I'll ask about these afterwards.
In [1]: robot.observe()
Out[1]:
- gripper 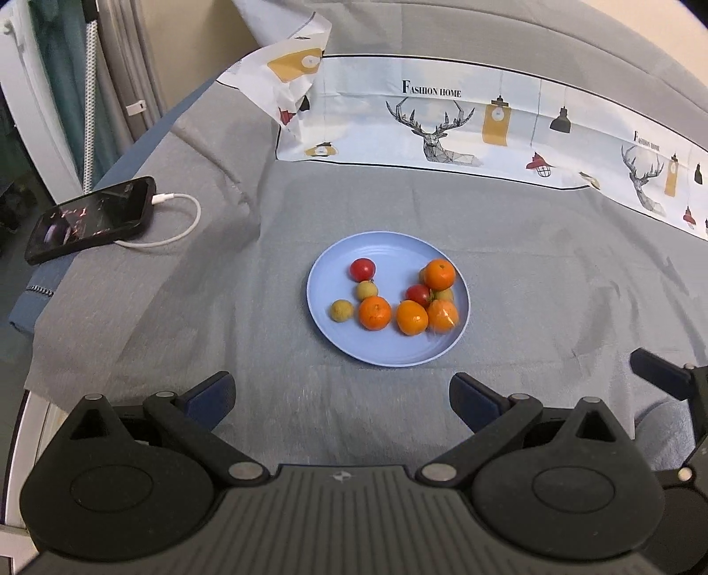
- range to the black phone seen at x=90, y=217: 245 mm.
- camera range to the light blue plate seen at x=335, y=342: 347 mm.
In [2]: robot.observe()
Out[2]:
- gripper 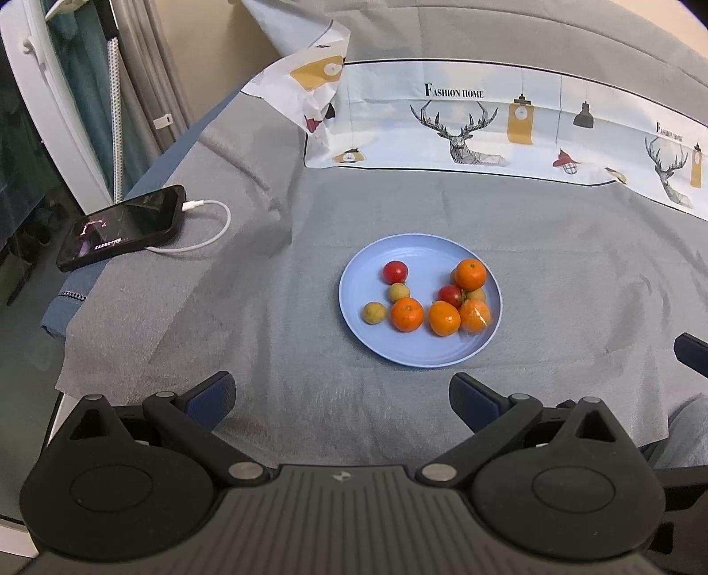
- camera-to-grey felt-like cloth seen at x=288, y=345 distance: 375 mm.
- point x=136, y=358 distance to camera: 218 mm.
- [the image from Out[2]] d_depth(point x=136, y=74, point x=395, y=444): 246 mm.
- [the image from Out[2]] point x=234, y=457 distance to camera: 64 mm.
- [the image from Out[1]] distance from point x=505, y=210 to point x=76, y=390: 630 mm.
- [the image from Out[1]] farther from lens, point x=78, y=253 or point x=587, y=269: Point x=587, y=269.
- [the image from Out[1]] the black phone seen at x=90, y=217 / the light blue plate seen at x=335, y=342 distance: 289 mm.
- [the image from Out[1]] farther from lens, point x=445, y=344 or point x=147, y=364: Point x=445, y=344.
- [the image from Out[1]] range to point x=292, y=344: 366 mm.
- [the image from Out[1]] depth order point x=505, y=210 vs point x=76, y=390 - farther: Point x=505, y=210.
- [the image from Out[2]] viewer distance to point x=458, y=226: 479 mm.
